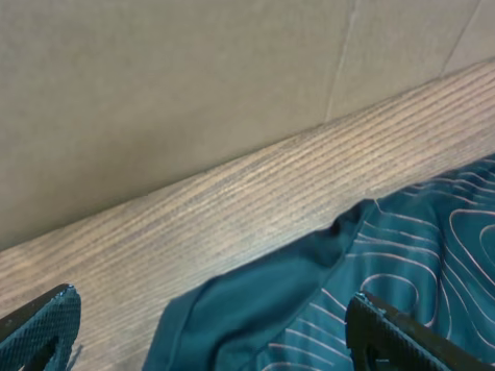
Input: How far do I need to slide sideways to line up with the fabric at [440, 245]? Roughly is fine. Tell me briefly.
Output: Roughly 158 mm to the right.
Input: Depth reading at the fabric at [440, 245]? Roughly is fine. Tell me briefly.
Output: 236 mm.
